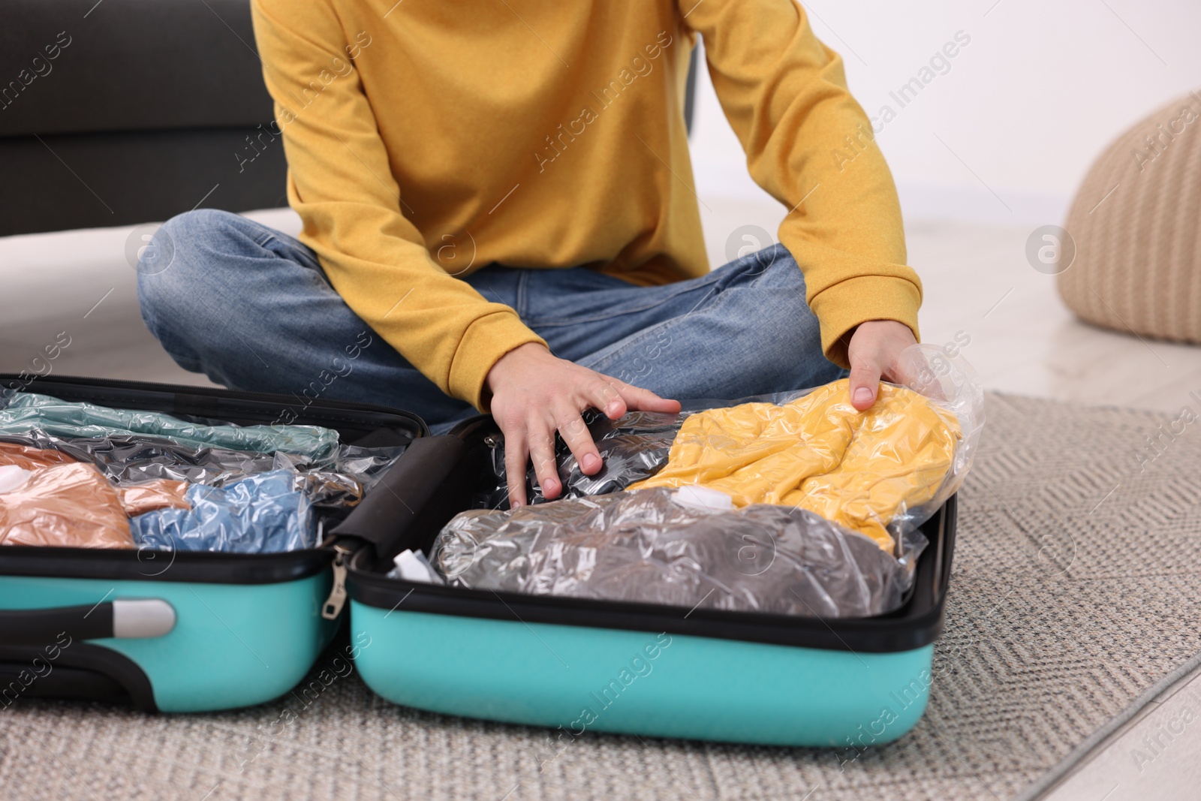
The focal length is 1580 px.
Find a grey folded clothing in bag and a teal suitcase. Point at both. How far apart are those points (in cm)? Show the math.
Grey folded clothing in bag: at (678, 555), depth ≈ 114.1 cm
Teal suitcase: at (626, 640), depth ≈ 110.3 cm
Difference across the image ≈ 6.8 cm
Depth difference = 114.1 − 110.3 = 3.8 cm
Total distance = √(difference across the image² + depth difference²) = √(6.8² + 3.8²) = 7.8 cm
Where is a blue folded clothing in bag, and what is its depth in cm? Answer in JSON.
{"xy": [233, 518], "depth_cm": 122.3}
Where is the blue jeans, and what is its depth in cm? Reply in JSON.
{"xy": [576, 310], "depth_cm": 165.6}
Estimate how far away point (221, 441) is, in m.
1.39
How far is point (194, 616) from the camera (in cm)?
113.9
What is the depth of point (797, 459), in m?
1.27
